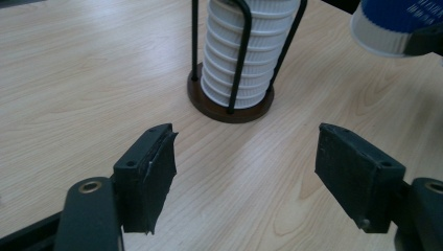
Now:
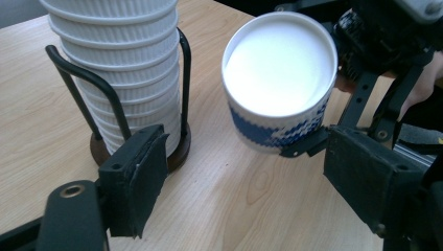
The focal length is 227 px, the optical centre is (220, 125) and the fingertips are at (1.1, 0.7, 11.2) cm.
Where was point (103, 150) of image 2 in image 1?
[199, 90]
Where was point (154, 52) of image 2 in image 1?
out of view
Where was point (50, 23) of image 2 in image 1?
out of view
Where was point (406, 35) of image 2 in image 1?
out of view
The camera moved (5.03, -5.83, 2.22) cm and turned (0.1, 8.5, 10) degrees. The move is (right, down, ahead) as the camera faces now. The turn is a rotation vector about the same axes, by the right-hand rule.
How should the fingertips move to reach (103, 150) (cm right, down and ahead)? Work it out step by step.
Same point in image 1: (199, 90)
Lens distortion: small
Corrected for the turn = (199, 90) rotated by (-0.1, -8.5, -10) degrees = (159, 97)
Disparity in x = 159 − 103 = 56 px
Pixels from centre = 159 − 220 = -61 px
Depth = (focal length × move right − pixels from centre × move ahead) / disparity = (227 × 5.03 − (-61) × 2.22) / 56 = (1141.81 − (-135.42)) / 56 = 1277.23 / 56 = 22.8 cm
Right of the camera = (x − centre x) × depth / focal length = (103 − 220) × 22.8 / 227 = -11.8 cm
Down from the camera = (y − centre y) × depth / focal length = (150 − 125) × 22.8 / 227 = 2.5 cm
Offset = (right, down, depth) − fingertips = (-11.8, 2.5, 22.8) − (1.1, 0.7, 11.2) = (-12.9, 1.8, 11.6) cm
Between the fingers? no
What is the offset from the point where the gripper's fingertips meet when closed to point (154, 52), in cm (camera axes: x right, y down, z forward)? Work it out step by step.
Same point in image 1: out of view, so can't triangulate
Estimated depth ≈ 14.3 cm
Right of the camera = (x − centre x) × depth / focal length = (154 − 220) × 14.3 / 227 = -4.2 cm
Down from the camera = (y − centre y) × depth / focal length = (52 − 125) × 14.3 / 227 = -4.6 cm
Offset = (right, down, depth) − fingertips = (-4.2, -4.6, 14.3) − (1.1, 0.7, 11.2) = (-5.3, -5.3, 3.1) cm
Between the fingers? no
